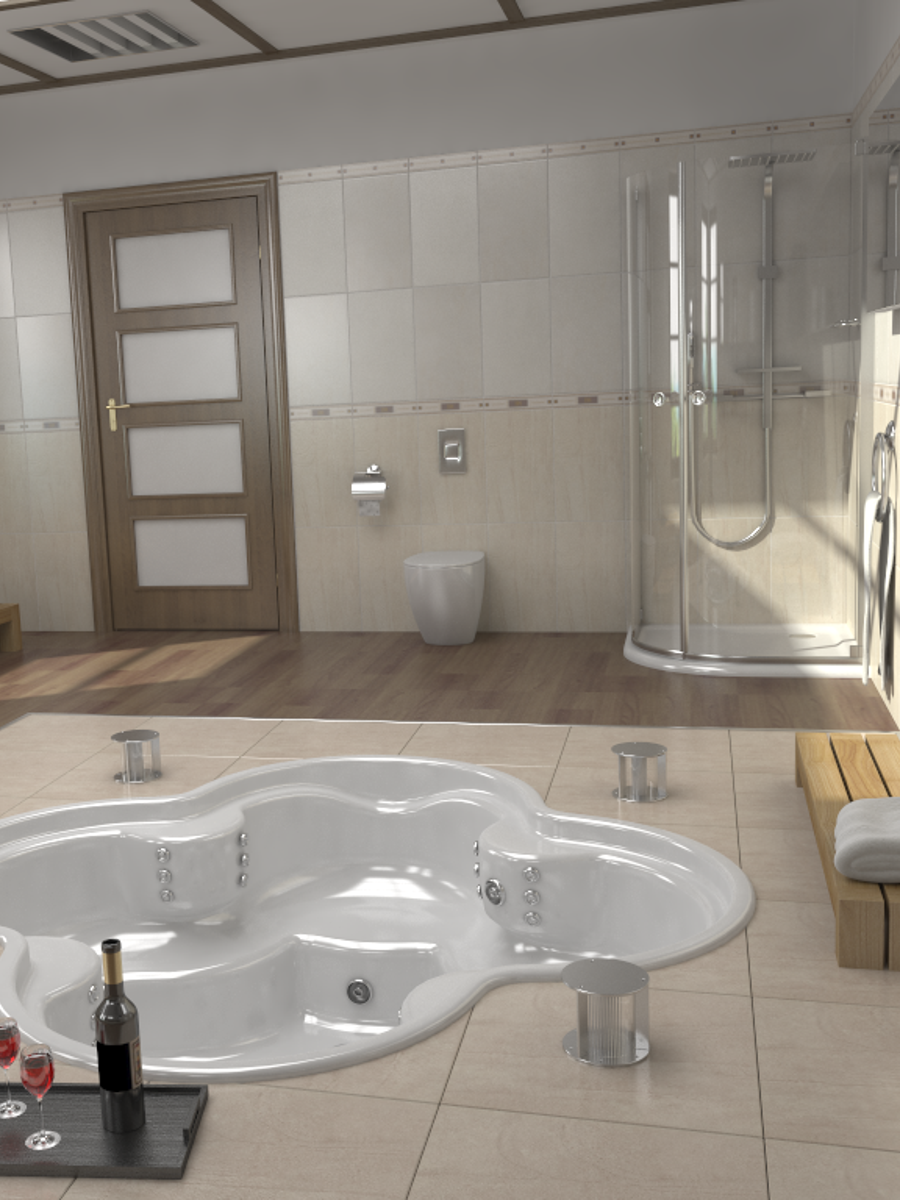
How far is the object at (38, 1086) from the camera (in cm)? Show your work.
Edge pixels: (36, 1043), (43, 1151)
Actual span ≈ 17.0 cm
Apparent span = √((43 - 36)² + (1151 - 1043)²) = 108 px
Focal length ≈ 1390 px
Depth = focal length · actual span / apparent span = 1390 · 17.0 / 108 = 218.8 cm
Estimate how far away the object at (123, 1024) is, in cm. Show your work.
Edge pixels: (111, 938), (124, 1132)
Actual span ≈ 31.1 cm
Apparent span = √((124 - 111)² + (1132 - 938)²) = 194 px
Depth = focal length · actual span / apparent span = 1390 · 31.1 / 194 = 222.8 cm
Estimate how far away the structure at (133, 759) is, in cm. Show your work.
Edge pixels: (135, 729), (135, 782)
Actual span ≈ 16.5 cm
Apparent span = 782 - 729 = 53 px
Depth = focal length · actual span / apparent span = 1390 · 16.5 / 53 = 432.7 cm
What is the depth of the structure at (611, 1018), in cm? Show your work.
Edge pixels: (604, 957), (604, 1066)
Actual span ≈ 19.0 cm
Apparent span = 1066 - 957 = 109 px
Depth = focal length · actual span / apparent span = 1390 · 19.0 / 109 = 242.3 cm
